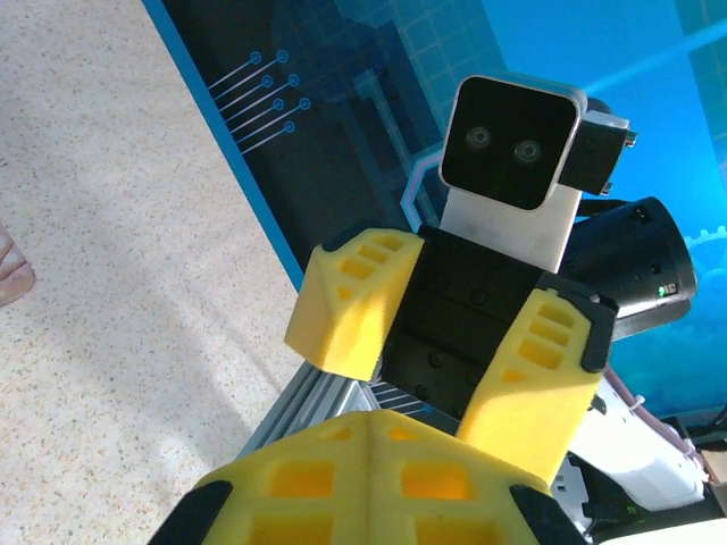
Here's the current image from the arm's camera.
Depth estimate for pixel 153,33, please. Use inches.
23.9 in
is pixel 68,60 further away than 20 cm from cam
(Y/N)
Y
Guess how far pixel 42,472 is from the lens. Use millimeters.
321 mm
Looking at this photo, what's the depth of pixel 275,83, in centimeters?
66.7 cm
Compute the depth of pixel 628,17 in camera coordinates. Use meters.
0.527 m
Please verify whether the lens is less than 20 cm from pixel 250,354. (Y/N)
N
